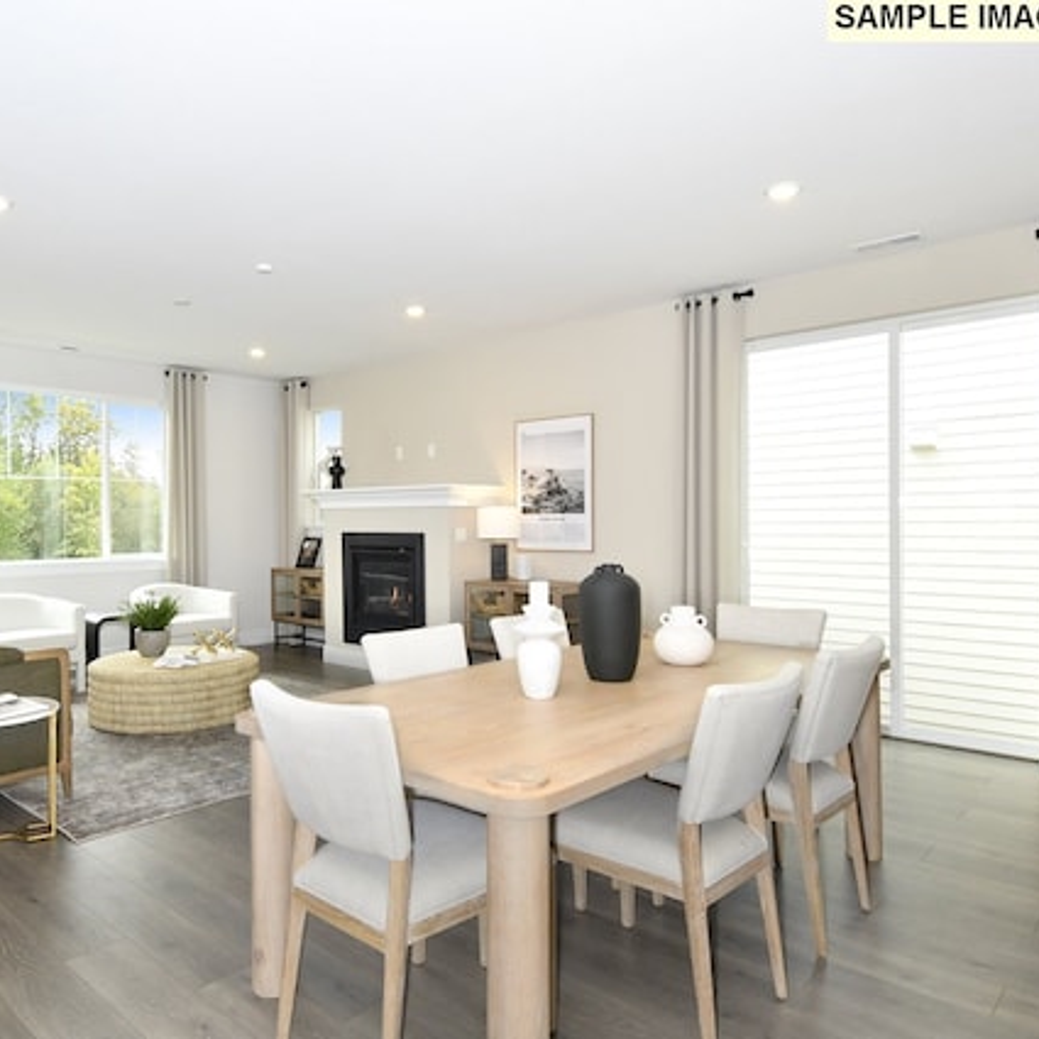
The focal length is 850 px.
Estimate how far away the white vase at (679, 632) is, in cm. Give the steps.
Opposite edges: (652, 639), (715, 639)
True size ≈ 22.6 cm
Apparent size = 715 - 652 = 63 px
Distance = focal length × true size / apparent size = 850 × 22.6 / 63 = 304.9 cm
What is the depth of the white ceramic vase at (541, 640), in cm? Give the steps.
Opposite edges: (546, 580), (535, 700)
True size ≈ 35.7 cm
Apparent size = √((546 - 535)² + (700 - 580)²) = 121 px
Distance = focal length × true size / apparent size = 850 × 35.7 / 121 = 250.8 cm
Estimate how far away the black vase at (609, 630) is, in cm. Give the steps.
Opposite edges: (610, 562), (609, 683)
True size ≈ 39.1 cm
Apparent size = √((610 - 609)² + (683 - 562)²) = 121 px
Distance = focal length × true size / apparent size = 850 × 39.1 / 121 = 274.7 cm
